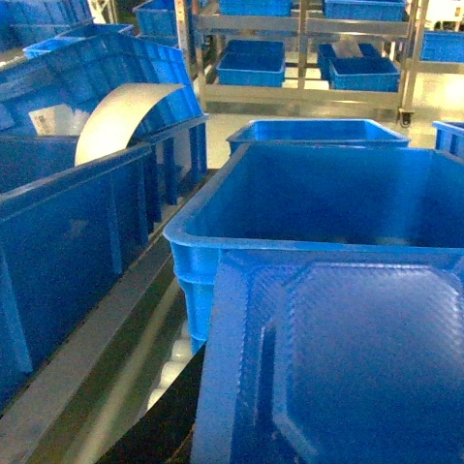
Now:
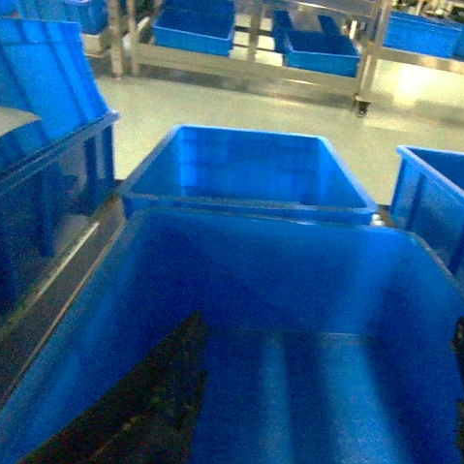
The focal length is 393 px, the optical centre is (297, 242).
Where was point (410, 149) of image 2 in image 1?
[443, 122]
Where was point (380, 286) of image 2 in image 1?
[418, 193]
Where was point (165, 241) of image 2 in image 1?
[262, 165]
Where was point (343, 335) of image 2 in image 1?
[393, 238]
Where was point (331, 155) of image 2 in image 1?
[376, 126]
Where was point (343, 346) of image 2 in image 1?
[394, 243]
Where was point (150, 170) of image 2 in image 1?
[242, 137]
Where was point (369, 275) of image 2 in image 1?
[409, 185]
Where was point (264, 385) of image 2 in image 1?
hidden
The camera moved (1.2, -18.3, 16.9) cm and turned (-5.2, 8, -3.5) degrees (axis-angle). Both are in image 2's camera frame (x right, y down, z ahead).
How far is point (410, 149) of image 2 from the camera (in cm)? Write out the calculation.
In image 1: (443, 122)
Lens distortion: small
Corrected for the turn = (443, 122) rotated by (5.2, -8, 3.5) degrees = (395, 95)
Parallax in y = 95 - 149 = -54 px
Pixels from centre = 95 - 242 = -147 px
Depth = (focal length * move down - pixels from centre * move ahead) / parallax = (393 * (-18.3) - (-147) * 16.9) / (-54) = (-7191.9 - (-2484.3)) / (-54) = -4707.6 / (-54) = 87.2 cm
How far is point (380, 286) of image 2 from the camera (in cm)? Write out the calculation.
In image 1: (418, 193)
Lens distortion: small
Corrected for the turn = (418, 193) rotated by (5.2, -8, 3.5) degrees = (365, 164)
Parallax in y = 164 - 286 = -122 px
Pixels from centre = 164 - 242 = -78 px
Depth = (focal length * move down - pixels from centre * move ahead) / parallax = (393 * (-18.3) - (-78) * 16.9) / (-122) = (-7191.9 - (-1318.2)) / (-122) = -5873.7 / (-122) = 48.1 cm
